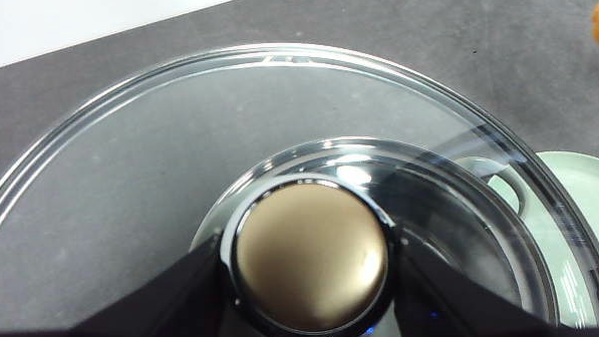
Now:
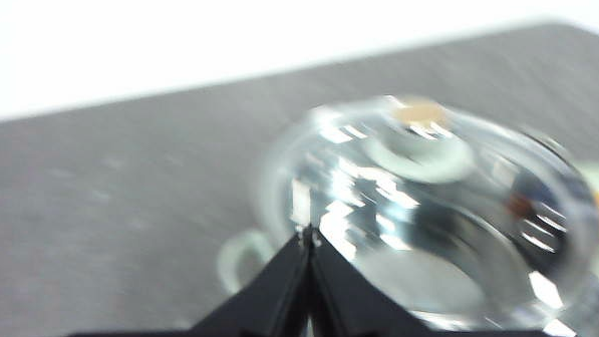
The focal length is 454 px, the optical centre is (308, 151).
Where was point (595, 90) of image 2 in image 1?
[557, 34]
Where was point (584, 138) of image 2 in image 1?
[542, 105]
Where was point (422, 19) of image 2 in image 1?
out of view
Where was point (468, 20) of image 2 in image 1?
out of view
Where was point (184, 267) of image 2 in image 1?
hidden
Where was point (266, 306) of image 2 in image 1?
on the gripper
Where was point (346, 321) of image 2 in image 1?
on the gripper
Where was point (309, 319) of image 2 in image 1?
on the gripper
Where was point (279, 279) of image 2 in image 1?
on the gripper
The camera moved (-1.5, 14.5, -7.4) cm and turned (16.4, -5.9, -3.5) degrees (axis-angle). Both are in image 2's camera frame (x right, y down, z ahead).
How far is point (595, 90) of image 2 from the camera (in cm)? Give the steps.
Same point in image 1: (557, 34)
Lens distortion: small
With the camera's turn undone = (557, 34) rotated by (-16.4, 5.9, 3.5) degrees = (617, 181)
Shift in y = 181 - 90 = 91 px
Pixels from centre = 181 - 151 = 30 px
Depth = (focal length * move down - pixels from centre * move ahead) / shift = (454 * 14.5 - 30 * (-7.4)) / 91 = (6583 - (-222)) / 91 = 6805 / 91 = 74.8 cm
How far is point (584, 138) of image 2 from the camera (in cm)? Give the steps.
Same point in image 1: (542, 105)
Lens distortion: small
With the camera's turn undone = (542, 105) rotated by (-16.4, 5.9, 3.5) degrees = (608, 255)
Shift in y = 255 - 138 = 117 px
Pixels from centre = 255 - 151 = 104 px
Depth = (focal length * move down - pixels from centre * move ahead) / shift = (454 * 14.5 - 104 * (-7.4)) / 117 = (6583 - (-769.6)) / 117 = 7352.6 / 117 = 62.8 cm
